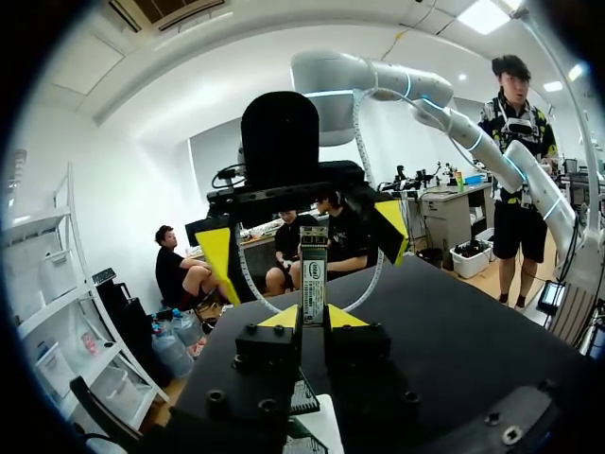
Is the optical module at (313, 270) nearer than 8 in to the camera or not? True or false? true
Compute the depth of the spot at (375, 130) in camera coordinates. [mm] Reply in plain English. Along the camera's viewing axis, the spot at (375, 130) is 2661 mm out.
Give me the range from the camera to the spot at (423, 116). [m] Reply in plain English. The distance between the lens and the spot at (423, 116) is 0.43 m.
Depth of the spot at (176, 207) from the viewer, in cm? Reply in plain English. The depth of the spot at (176, 207) is 255 cm.
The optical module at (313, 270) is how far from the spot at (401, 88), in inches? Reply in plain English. A straight line from the spot at (401, 88) to the optical module at (313, 270) would be 16 in long.
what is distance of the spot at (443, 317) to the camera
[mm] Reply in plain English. Seen from the camera, the spot at (443, 317) lies at a depth of 308 mm.
